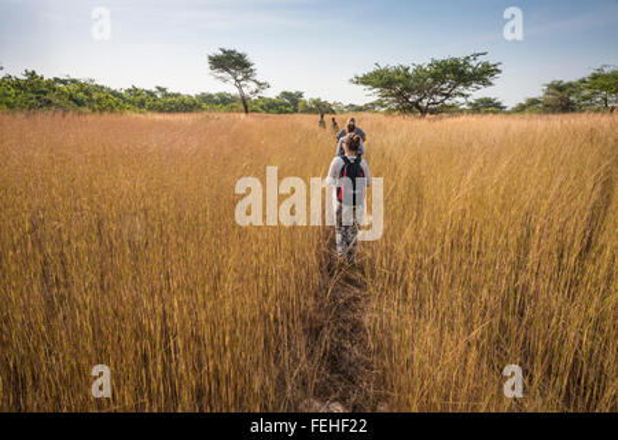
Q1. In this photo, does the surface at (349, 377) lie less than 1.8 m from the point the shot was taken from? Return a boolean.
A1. False

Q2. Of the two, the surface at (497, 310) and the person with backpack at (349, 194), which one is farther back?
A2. The person with backpack at (349, 194).

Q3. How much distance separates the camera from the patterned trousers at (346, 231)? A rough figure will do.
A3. 4.4 m.

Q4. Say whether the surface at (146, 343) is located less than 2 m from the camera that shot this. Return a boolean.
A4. False

